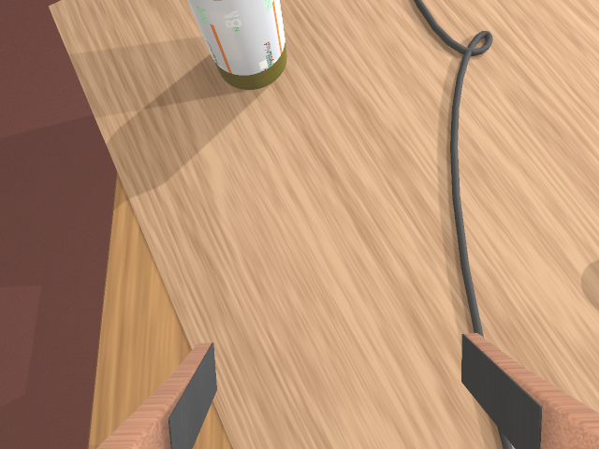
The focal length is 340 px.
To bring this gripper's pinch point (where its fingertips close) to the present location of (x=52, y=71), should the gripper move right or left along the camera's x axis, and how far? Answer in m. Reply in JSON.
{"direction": "left", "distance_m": 0.798}

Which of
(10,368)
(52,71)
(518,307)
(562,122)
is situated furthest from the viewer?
(52,71)

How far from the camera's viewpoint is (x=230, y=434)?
0.181 m

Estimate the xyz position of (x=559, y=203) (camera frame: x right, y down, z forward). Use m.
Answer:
(0.151, -0.012, 0.199)

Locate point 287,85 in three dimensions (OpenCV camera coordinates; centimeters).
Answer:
(-0.8, -9.3, 23.0)

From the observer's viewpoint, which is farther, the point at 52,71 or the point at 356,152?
the point at 52,71

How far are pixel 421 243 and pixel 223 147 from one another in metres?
0.137

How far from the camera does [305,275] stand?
0.651ft

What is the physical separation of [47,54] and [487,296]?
142.3 cm

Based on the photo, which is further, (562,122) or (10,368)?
(10,368)

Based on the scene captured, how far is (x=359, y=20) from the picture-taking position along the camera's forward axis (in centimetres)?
23.8

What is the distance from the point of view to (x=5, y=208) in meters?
0.981

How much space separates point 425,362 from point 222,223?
0.458 feet

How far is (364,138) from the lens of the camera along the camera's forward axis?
0.710 ft

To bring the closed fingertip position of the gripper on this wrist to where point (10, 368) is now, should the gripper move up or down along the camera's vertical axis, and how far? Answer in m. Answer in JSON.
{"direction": "down", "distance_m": 0.317}

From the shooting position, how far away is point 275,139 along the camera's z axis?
8.68 inches

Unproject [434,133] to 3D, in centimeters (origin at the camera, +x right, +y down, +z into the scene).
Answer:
(8.5, -5.7, 21.4)

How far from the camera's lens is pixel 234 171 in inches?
8.54

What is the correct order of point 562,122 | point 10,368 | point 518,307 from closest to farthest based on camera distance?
point 518,307 < point 562,122 < point 10,368

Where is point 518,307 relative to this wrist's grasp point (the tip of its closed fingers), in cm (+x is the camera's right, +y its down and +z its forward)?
(10.6, -0.5, 6.2)

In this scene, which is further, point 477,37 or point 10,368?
point 10,368

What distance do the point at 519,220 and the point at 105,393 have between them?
25.5 cm

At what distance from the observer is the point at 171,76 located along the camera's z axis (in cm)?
23.7

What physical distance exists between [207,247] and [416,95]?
16.5cm

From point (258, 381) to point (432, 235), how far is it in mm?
128

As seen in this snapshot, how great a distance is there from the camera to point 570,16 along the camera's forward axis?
0.748 ft

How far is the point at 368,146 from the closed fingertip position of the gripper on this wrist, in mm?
138
